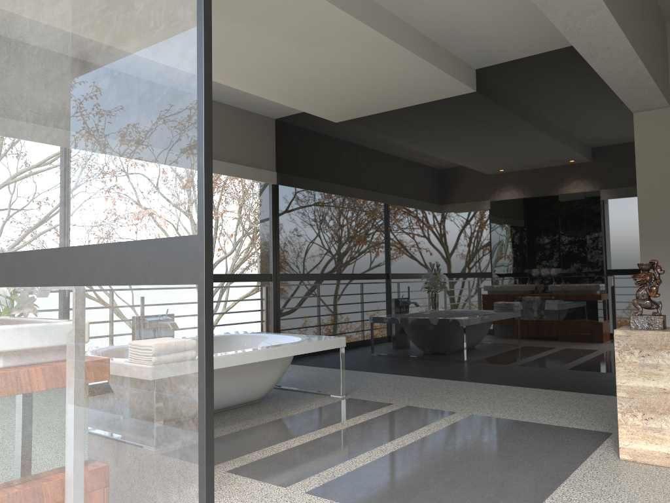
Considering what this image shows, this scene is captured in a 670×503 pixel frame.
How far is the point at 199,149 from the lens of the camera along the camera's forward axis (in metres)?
1.09

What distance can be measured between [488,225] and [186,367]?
12.7 ft

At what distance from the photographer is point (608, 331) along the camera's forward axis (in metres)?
4.81

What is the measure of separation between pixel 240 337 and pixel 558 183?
10.5 ft

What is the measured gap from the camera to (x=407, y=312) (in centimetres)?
597

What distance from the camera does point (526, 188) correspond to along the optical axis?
5270 mm

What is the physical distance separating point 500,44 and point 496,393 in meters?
3.00

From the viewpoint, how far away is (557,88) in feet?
16.8

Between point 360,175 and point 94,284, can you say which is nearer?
point 94,284

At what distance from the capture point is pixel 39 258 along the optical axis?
1.46 metres

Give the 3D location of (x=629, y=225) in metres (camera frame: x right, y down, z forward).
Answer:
(2.41, -0.16, 4.74)

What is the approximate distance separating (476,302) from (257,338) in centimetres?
209

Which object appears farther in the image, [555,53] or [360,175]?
[360,175]

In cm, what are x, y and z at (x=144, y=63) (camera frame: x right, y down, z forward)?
(-121, -115, 367)

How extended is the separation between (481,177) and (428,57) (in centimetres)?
131

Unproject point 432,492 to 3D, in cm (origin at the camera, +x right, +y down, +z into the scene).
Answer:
(45, 115, 269)

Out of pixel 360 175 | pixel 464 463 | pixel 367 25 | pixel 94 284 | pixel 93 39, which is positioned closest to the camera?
pixel 94 284

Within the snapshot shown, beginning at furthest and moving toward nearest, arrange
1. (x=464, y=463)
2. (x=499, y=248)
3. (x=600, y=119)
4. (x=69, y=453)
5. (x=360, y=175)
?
1. (x=360, y=175)
2. (x=499, y=248)
3. (x=600, y=119)
4. (x=464, y=463)
5. (x=69, y=453)

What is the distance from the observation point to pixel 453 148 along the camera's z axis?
5726 mm

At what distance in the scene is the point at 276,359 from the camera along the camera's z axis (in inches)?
181

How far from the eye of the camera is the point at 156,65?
3.62 meters

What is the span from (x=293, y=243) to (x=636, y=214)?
3703mm

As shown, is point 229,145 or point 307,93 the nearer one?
point 307,93
